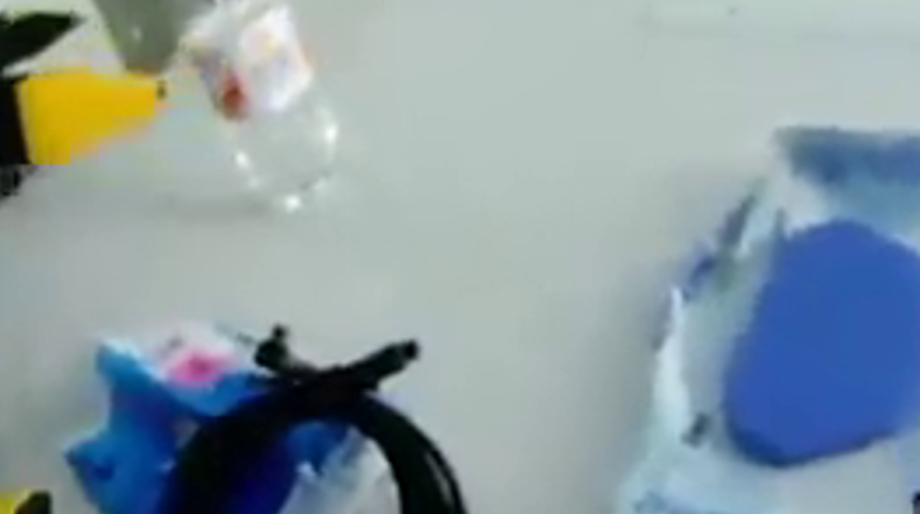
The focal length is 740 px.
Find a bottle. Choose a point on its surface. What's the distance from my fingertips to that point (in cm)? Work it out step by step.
Where the fingertips would meet: pixel (538, 481), depth ≈ 12.8 cm
Bottle: pixel (239, 36), depth ≈ 35.4 cm
Forward = object depth − fingertip depth = 35.4 − 12.8 = 22.6 cm
Right of the fingertips ≈ -13.0 cm
Down from the fingertips ≈ -12.7 cm
Straight-line distance = √(forward² + right² + down²) = √(22.6² + (-13.0)² + (-12.7)²) = 29.0 cm
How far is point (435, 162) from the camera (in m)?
0.414
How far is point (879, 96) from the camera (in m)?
0.355
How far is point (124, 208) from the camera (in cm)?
46.8
